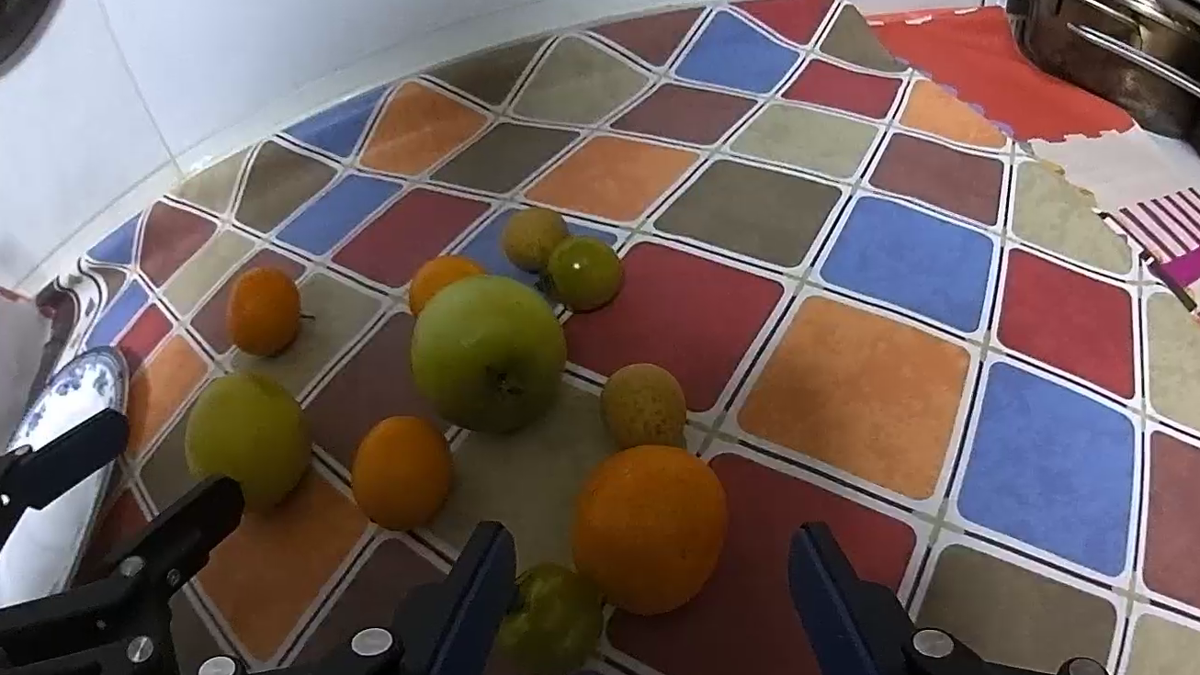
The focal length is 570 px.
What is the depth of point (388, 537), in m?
0.164
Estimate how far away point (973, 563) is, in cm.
14.0
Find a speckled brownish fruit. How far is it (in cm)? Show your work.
Position in the image: (644, 404)
Edges: (601, 408), (685, 403)
Span in the image = √((685 - 601)² + (408 - 403)²) = 84 px
Real span ≈ 2.5 cm
Depth = focal length × real span / span in the image = 570 × 2.5 / 84 = 17.0 cm
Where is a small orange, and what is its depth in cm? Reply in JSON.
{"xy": [402, 470], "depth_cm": 15.1}
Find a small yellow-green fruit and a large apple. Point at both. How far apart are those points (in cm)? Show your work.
Small yellow-green fruit: at (534, 236), depth ≈ 21.6 cm
Large apple: at (488, 354), depth ≈ 15.6 cm
Difference across the image ≈ 4.9 cm
Depth difference = 21.6 - 15.6 = 6.0 cm
Total distance = √(difference across the image² + depth difference²) = √(4.9² + 6.0²) = 7.7 cm
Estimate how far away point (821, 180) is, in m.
0.255
